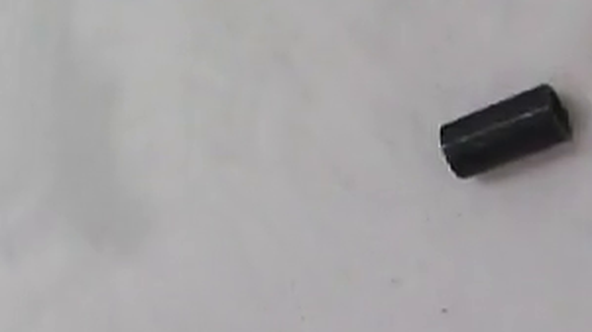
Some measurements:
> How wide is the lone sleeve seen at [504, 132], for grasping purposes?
1.7 cm
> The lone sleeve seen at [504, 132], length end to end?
3.6 cm
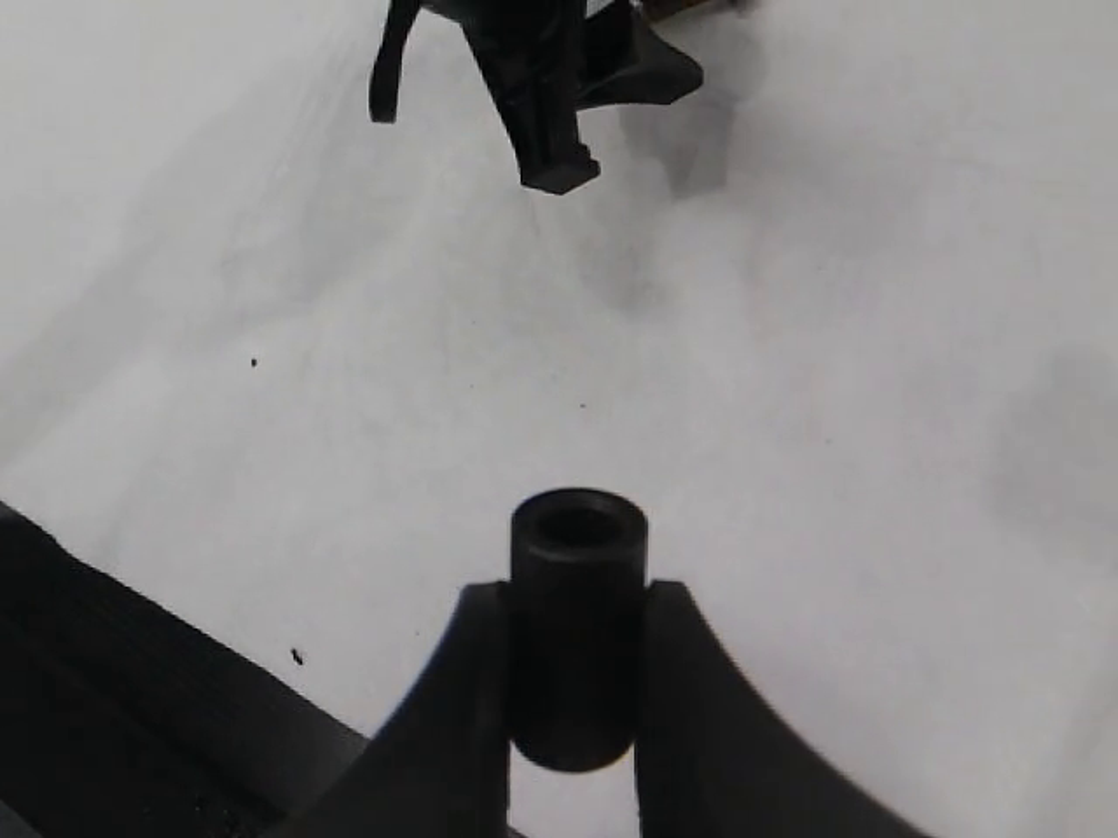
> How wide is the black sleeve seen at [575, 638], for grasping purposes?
1.6 cm
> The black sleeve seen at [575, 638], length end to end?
3.5 cm
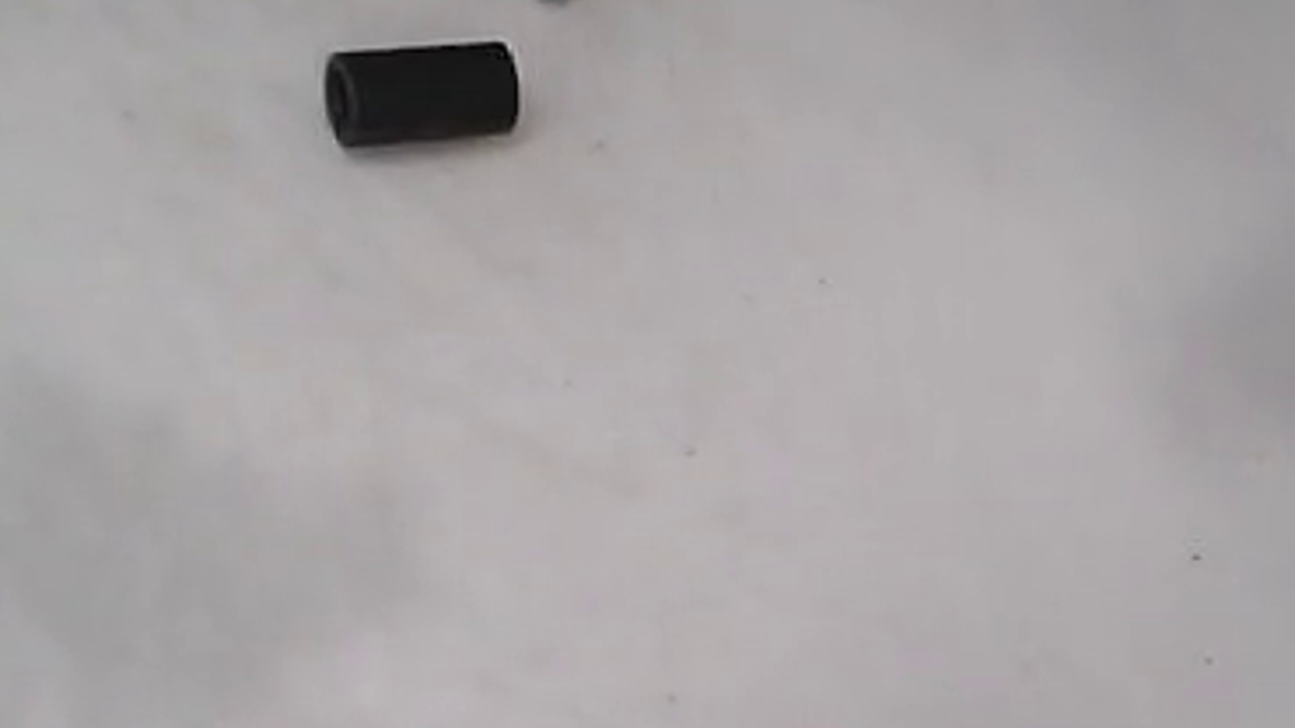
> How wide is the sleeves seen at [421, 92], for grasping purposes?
1.8 cm
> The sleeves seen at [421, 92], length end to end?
3.6 cm
